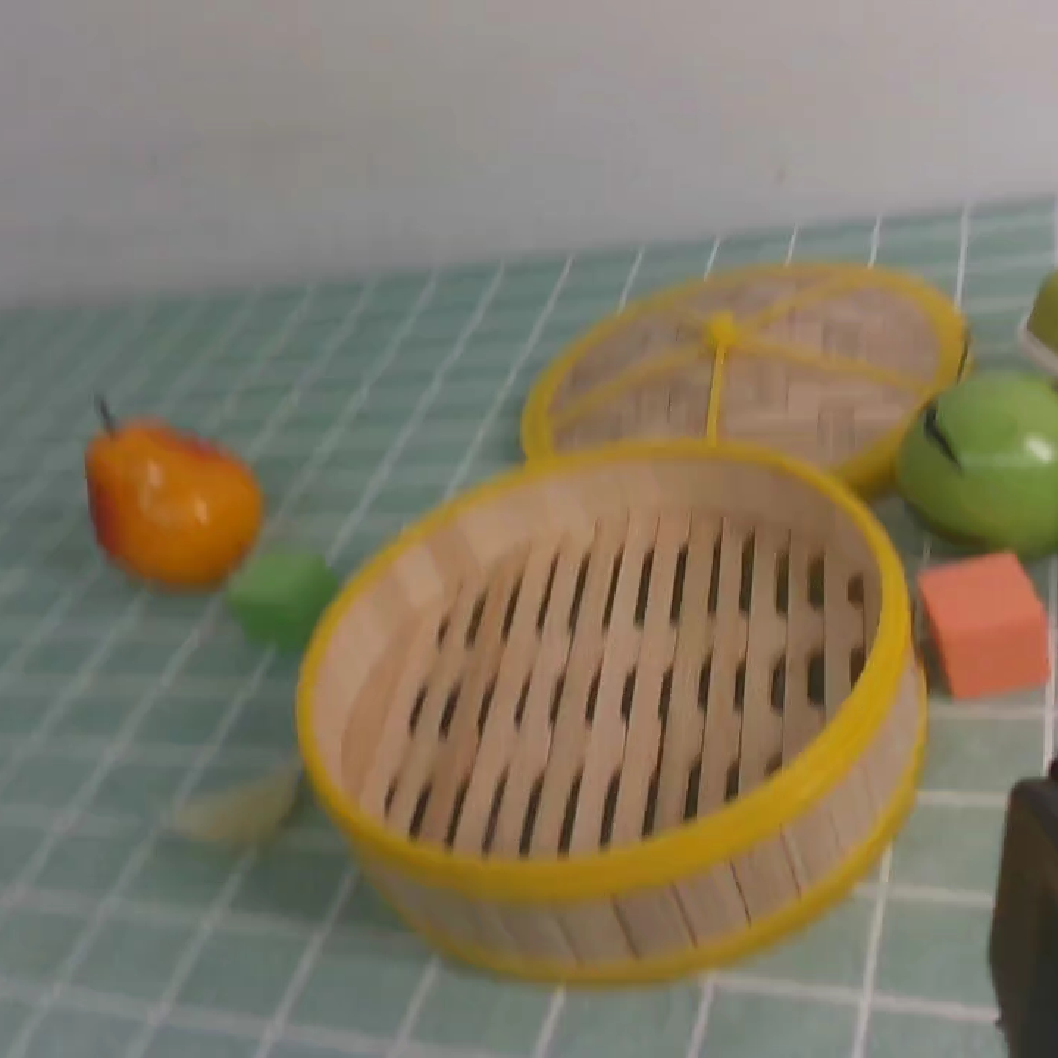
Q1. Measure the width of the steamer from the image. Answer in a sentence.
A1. To fit around the steamer, the fingers should spread 21.0 centimeters.

